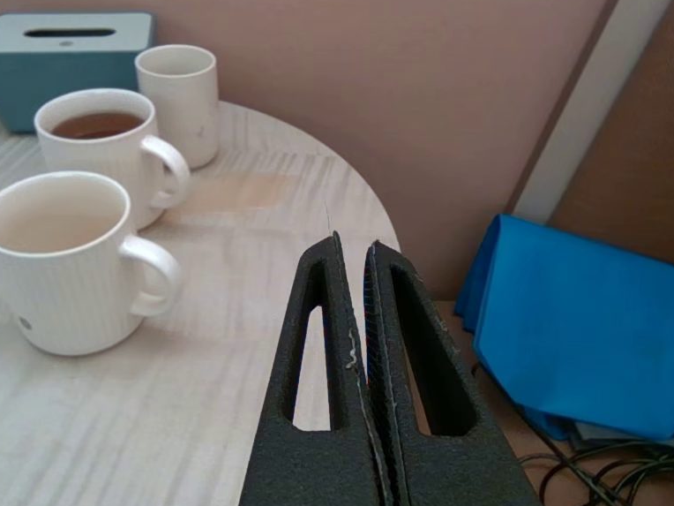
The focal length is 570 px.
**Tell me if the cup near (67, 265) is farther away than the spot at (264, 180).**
No

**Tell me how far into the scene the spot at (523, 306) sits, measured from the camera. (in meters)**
0.677 meters

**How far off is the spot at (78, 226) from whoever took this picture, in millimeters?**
380 millimeters

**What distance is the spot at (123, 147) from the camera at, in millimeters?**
418 millimeters

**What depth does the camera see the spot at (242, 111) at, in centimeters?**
64.4 centimeters

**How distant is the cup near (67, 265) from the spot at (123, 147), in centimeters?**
13.6 centimeters

